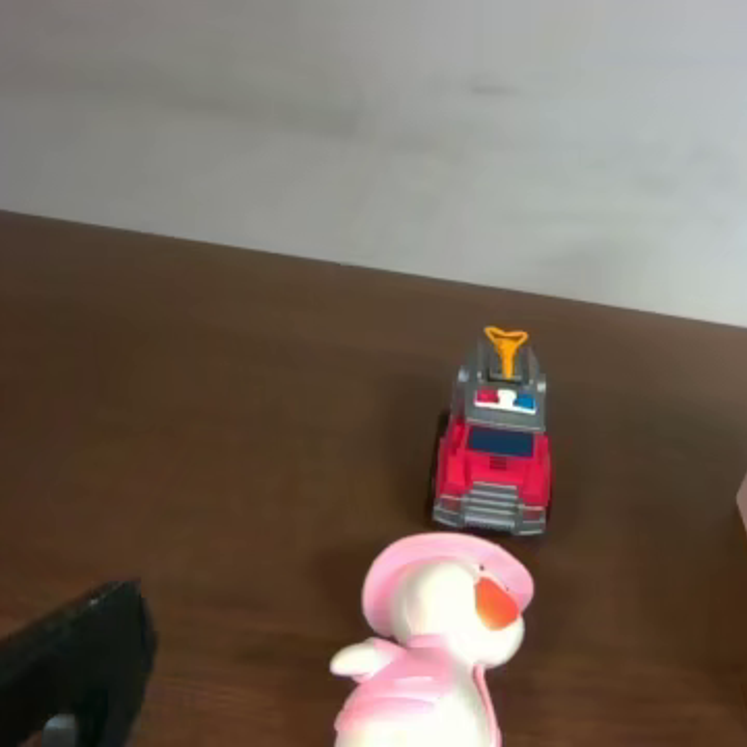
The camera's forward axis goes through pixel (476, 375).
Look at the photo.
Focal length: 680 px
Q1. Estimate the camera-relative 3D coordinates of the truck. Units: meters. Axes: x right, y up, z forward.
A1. (0.010, -0.034, 0.322)

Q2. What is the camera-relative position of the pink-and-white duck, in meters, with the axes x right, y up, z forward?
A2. (-0.010, -0.076, 0.239)

